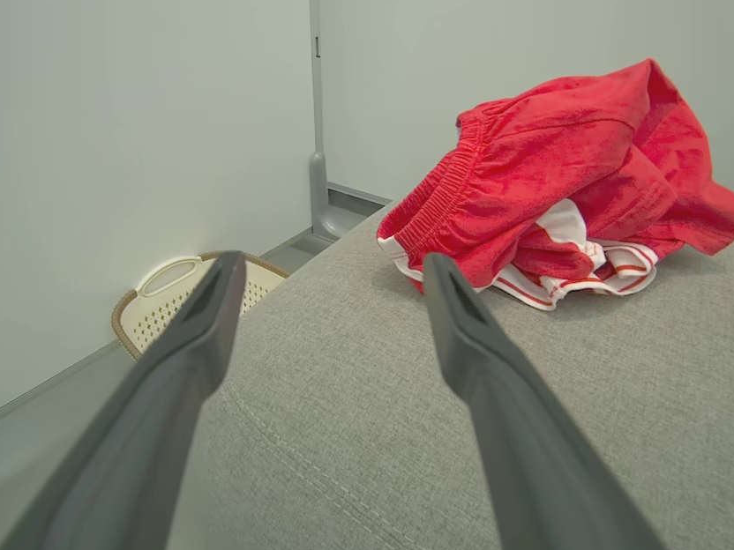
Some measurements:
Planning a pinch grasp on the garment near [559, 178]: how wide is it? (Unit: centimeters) about 14.3 centimeters
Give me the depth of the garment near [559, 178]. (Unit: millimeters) about 268 millimeters
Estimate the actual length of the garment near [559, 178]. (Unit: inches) about 9.8 inches
